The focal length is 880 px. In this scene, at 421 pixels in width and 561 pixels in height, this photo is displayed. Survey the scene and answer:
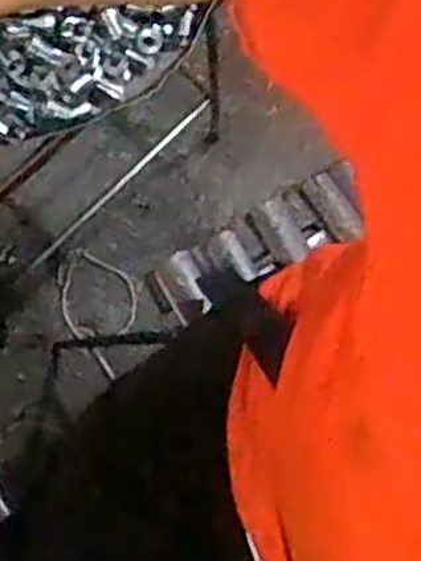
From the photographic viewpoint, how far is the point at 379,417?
0.334 meters

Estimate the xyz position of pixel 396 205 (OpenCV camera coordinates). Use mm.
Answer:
(59, -24, 283)

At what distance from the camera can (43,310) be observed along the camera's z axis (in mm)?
1357

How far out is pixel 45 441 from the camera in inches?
52.41

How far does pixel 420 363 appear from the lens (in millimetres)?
296

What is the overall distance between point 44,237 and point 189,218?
0.235 meters

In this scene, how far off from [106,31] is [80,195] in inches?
28.33

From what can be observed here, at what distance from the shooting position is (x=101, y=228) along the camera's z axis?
1380mm

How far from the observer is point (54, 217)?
136.5cm

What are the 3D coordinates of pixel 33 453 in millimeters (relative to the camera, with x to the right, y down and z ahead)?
(-264, 254, 1325)

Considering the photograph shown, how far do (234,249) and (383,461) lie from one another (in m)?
0.446

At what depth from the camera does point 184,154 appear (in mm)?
1367

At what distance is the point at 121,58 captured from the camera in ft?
2.307

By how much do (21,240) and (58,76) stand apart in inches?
27.15

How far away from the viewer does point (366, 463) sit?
0.357 metres

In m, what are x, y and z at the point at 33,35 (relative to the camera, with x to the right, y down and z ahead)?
(-0.138, -0.192, 0.662)

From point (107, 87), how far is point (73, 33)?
0.184 ft
